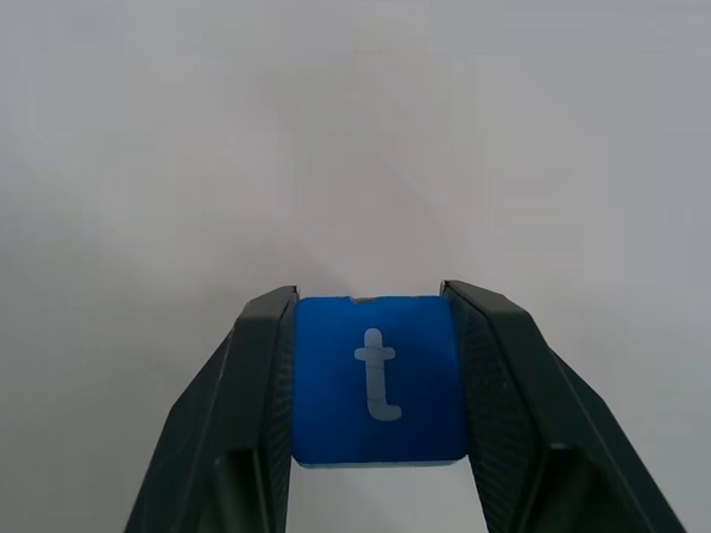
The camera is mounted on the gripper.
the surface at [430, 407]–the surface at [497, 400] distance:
18 mm
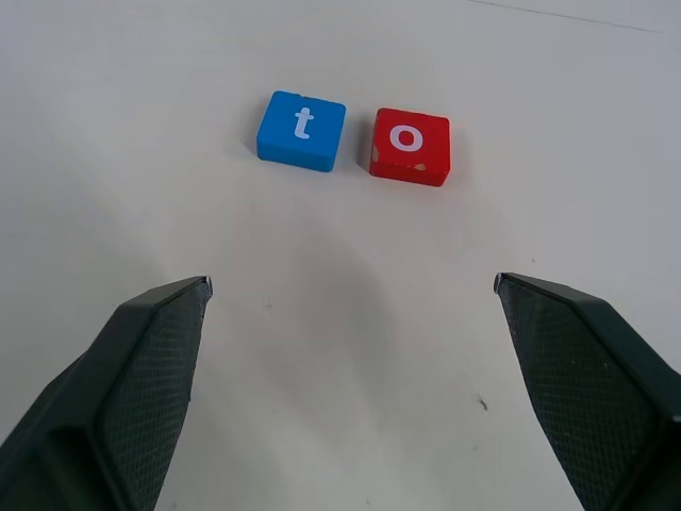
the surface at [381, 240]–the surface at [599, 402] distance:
100 mm
